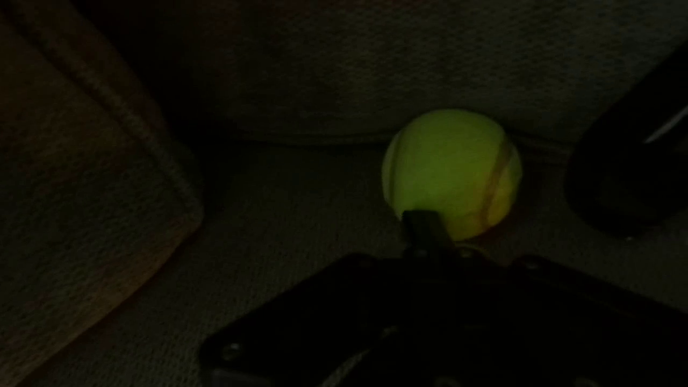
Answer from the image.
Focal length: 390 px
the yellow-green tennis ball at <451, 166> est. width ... 58 mm.
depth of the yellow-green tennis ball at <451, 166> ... 159 mm.
